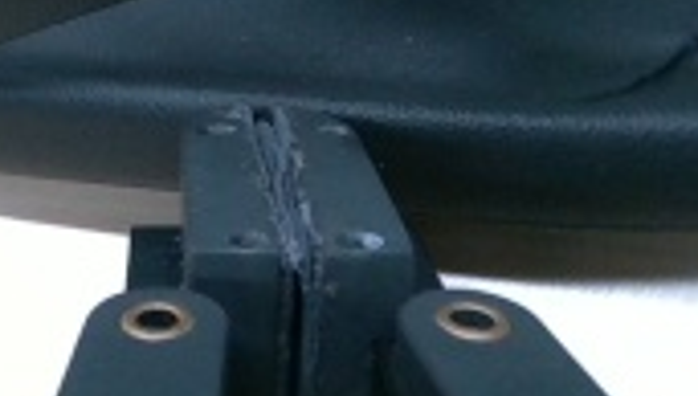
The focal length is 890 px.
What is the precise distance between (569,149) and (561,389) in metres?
0.044

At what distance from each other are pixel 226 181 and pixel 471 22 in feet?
0.125

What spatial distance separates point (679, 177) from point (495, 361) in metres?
0.052

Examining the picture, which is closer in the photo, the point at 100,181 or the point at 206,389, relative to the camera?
the point at 206,389

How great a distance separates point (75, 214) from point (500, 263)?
0.065 meters

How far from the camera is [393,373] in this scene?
0.076 m

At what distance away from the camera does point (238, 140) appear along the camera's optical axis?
0.309 ft

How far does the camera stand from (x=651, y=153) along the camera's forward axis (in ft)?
0.359

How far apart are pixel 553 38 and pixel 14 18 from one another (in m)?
0.065

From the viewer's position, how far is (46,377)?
0.123 meters

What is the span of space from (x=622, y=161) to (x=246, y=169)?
4.7 centimetres

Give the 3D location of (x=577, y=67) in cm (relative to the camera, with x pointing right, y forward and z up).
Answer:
(2.6, 11.1, 1.6)

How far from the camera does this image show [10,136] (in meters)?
0.123

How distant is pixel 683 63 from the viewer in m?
0.101

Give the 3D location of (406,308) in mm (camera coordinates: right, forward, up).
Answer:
(4, 75, -9)

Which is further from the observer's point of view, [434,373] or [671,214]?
[671,214]

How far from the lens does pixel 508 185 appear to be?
0.321 ft

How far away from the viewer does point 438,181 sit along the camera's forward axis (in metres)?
0.099

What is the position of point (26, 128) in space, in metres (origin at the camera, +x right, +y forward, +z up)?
(-0.045, 0.117, 0.009)

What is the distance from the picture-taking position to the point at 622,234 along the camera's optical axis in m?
0.124
